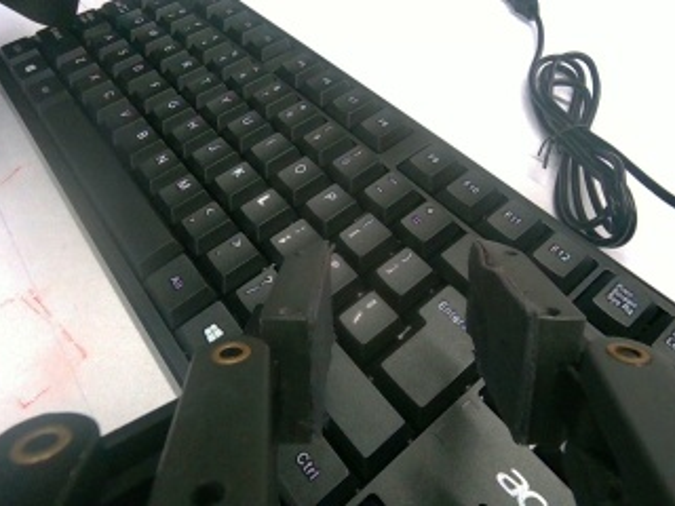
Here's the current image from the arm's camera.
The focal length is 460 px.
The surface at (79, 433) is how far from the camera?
~6 cm
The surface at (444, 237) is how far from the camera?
~15 cm
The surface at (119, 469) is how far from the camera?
~6 cm
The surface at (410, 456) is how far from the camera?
~12 cm
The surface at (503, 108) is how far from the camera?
~22 cm
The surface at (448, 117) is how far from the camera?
~22 cm
